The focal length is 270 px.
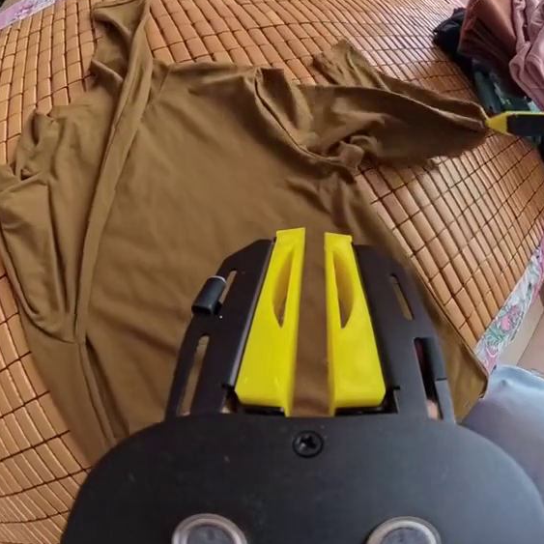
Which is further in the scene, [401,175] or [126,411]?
[401,175]

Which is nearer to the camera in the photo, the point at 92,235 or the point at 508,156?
the point at 92,235

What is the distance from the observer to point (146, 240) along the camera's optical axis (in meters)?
0.258

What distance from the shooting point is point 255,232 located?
0.916ft

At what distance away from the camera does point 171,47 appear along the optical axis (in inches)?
11.22

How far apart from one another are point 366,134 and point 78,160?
346mm

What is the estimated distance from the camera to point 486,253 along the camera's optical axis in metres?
0.337

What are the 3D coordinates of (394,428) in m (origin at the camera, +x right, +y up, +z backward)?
(0.025, -0.035, -0.050)

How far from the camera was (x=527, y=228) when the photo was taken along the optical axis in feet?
1.226

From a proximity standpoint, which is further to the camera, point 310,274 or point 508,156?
point 508,156

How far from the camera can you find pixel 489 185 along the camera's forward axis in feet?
1.186

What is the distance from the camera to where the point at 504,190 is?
36.9cm

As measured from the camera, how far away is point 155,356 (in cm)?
24.7

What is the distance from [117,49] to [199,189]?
0.844ft

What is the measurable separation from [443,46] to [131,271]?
2.484 feet

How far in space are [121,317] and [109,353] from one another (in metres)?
0.037

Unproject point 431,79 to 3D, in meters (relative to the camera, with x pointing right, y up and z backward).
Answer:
(0.302, 0.371, -0.379)

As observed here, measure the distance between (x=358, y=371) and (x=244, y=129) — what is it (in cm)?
29.6

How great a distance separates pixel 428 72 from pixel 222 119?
0.434m

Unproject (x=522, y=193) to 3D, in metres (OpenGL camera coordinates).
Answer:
(0.509, 0.145, -0.385)

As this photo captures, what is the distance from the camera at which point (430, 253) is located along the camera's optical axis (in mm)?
318
